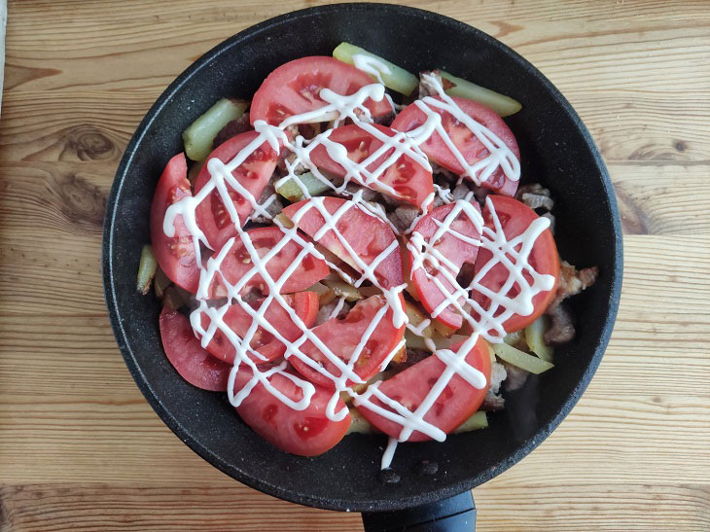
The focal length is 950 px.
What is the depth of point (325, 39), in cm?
48.1
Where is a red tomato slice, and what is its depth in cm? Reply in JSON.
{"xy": [307, 88], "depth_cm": 47.9}
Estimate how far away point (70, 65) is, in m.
0.526
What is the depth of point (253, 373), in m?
0.454
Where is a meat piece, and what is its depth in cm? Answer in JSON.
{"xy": [573, 281], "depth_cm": 46.2}
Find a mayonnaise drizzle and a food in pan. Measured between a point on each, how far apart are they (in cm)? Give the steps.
Mayonnaise drizzle: at (391, 295), depth ~ 44.9 cm
Food in pan: at (356, 257), depth ~ 45.5 cm
Gap across the image ~ 2.4 cm
Depth gap = 45.5 - 44.9 = 0.6 cm
Distance = sqrt(gap across the image**2 + depth gap**2) = sqrt(2.4**2 + 0.6**2) = 2.5 cm
